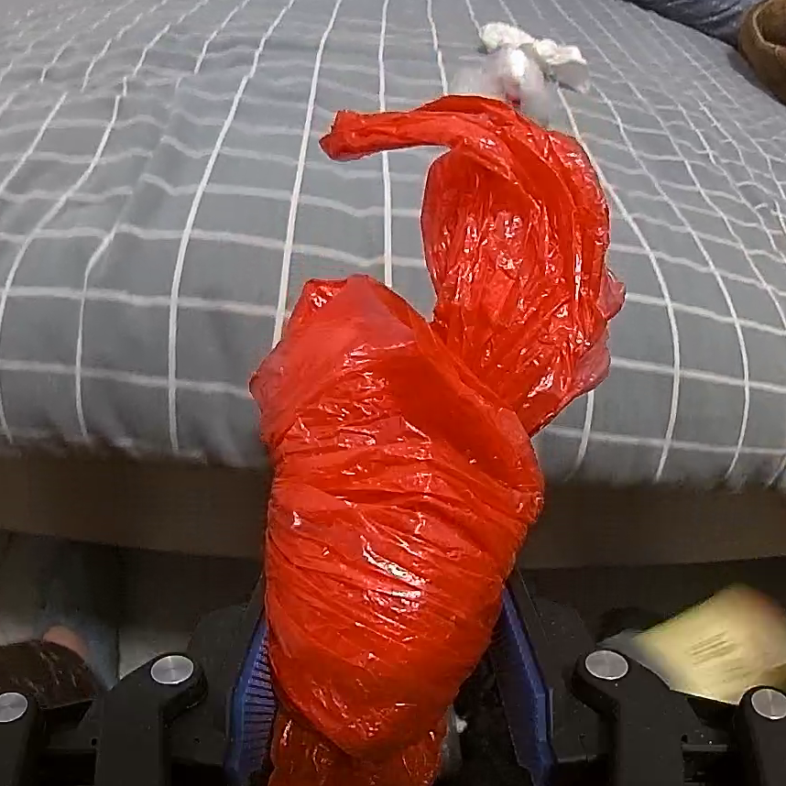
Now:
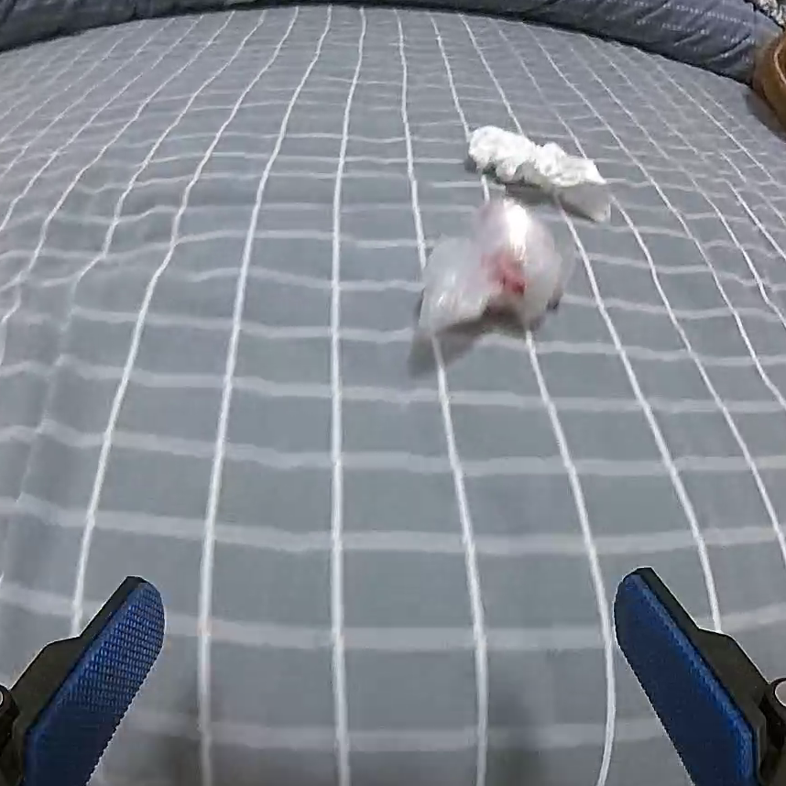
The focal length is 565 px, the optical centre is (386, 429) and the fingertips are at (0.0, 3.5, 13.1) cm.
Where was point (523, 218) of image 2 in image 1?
[522, 60]
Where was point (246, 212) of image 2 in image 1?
[312, 54]
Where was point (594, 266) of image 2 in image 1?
[574, 114]
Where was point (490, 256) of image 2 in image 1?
[496, 78]
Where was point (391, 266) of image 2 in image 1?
[423, 92]
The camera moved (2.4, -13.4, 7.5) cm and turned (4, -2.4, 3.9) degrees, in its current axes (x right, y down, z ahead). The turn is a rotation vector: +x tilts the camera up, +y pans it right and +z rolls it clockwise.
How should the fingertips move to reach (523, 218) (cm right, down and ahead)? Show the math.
Match in image 1: (522, 60)
Lens distortion: too large to triangulate
Estimated depth ~ 25.7 cm
Right of the camera ~ 6.7 cm
Down from the camera ~ -10.3 cm
From the fingertips = (right, down, depth) - fingertips = (6.7, -10.3, 25.7) - (0.0, 3.5, 13.1) = (6.7, -13.8, 12.6) cm
If I closed now, would that point be between the fingertips? no
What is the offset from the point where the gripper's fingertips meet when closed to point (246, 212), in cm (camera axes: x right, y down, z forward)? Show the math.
Match in image 1: (312, 54)
Lens distortion: too large to triangulate
Estimated depth ~ 32.1 cm
Right of the camera ~ -8.5 cm
Down from the camera ~ -13.3 cm
From the fingertips = (right, down, depth) - fingertips = (-8.5, -13.3, 32.1) - (0.0, 3.5, 13.1) = (-8.5, -16.8, 19.0) cm
If I closed now, would that point be between the fingertips? no
